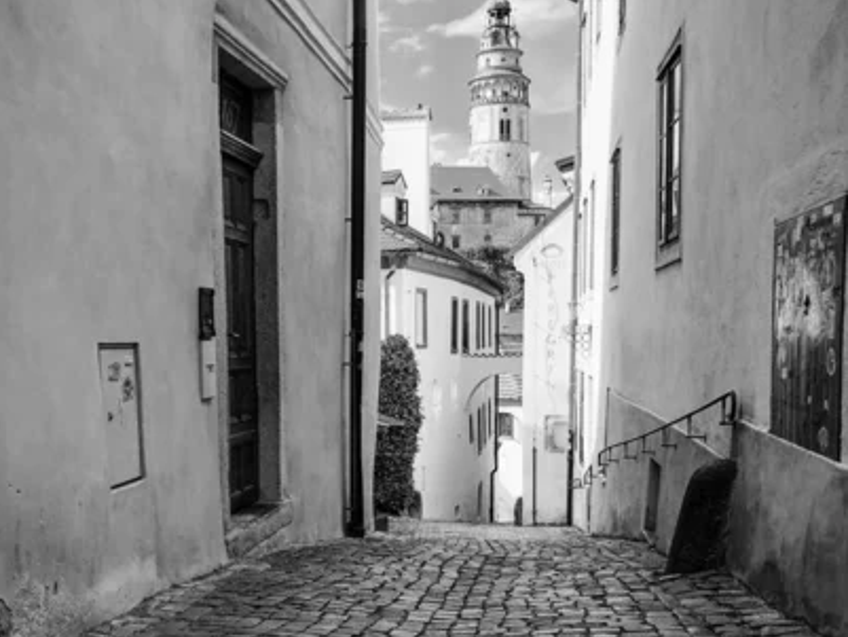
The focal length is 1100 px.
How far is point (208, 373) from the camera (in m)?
6.668
